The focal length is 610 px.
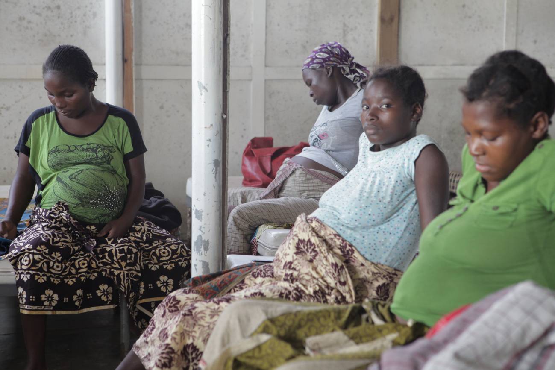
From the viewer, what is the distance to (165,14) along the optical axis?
5859 mm

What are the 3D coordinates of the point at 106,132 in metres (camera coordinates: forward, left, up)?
(3.17, 0.89, 0.27)

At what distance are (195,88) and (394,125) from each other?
78cm

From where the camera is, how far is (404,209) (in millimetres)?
2047

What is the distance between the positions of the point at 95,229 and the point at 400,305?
195cm

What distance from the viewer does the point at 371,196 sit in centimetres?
204

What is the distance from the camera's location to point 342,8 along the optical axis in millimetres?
6133

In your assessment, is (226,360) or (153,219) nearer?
(226,360)

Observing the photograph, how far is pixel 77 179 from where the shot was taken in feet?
10.1

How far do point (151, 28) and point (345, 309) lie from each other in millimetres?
4745

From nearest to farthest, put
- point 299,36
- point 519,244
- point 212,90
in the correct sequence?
1. point 519,244
2. point 212,90
3. point 299,36

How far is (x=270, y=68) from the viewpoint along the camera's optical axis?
239 inches

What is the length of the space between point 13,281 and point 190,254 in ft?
3.01

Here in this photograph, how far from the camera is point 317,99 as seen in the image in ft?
13.1

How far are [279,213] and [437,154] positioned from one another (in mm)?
1852

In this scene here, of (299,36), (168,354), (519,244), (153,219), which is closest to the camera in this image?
(519,244)

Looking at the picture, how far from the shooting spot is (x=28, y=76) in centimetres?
565

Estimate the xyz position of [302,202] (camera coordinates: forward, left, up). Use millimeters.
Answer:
(3787, -154, -110)

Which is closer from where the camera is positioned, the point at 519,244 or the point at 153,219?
the point at 519,244

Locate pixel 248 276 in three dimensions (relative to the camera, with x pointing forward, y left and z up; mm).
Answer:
(2225, 106, -332)

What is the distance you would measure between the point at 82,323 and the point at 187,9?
3306 millimetres

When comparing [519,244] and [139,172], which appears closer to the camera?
[519,244]

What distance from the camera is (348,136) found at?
3783 millimetres
